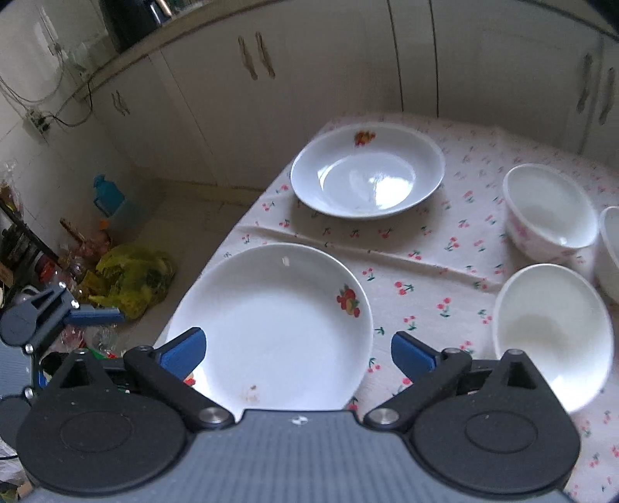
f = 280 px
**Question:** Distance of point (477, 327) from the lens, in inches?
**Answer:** approx. 8.1 inches

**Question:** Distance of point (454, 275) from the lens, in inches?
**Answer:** approx. 9.3 inches

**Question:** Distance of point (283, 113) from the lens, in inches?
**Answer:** approx. 30.3 inches

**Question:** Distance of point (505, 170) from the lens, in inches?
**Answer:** approx. 11.5 inches

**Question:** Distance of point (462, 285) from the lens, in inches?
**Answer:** approx. 9.1 inches

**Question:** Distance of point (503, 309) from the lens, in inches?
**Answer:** approx. 6.6 inches

